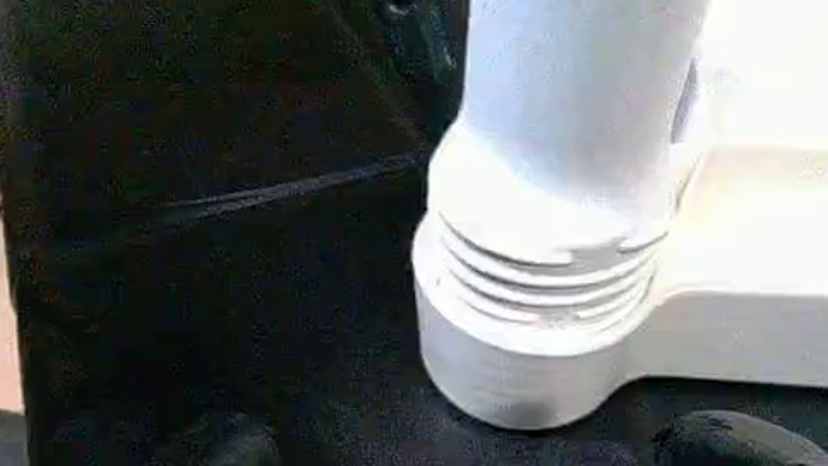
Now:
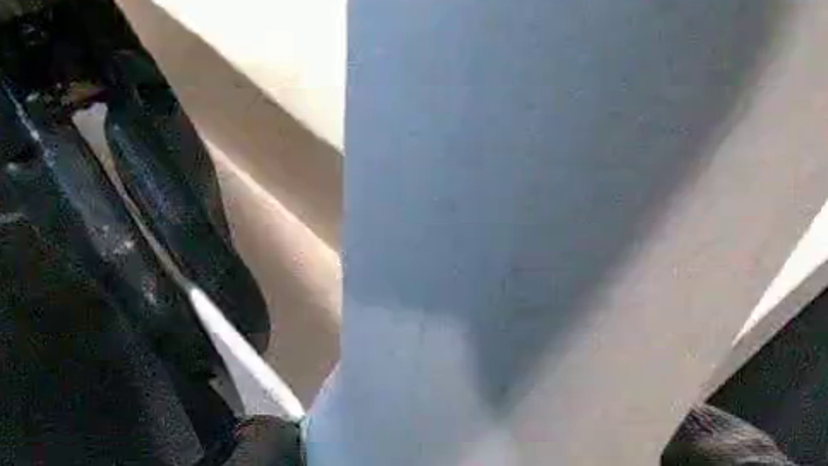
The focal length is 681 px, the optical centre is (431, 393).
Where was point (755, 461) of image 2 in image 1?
on the gripper
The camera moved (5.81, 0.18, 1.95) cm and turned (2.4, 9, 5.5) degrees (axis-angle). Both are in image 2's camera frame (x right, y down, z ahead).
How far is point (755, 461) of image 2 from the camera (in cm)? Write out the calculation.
Match in image 1: it moves with the camera, so can't triangulate
Depth by eye ≈ 7.9 cm
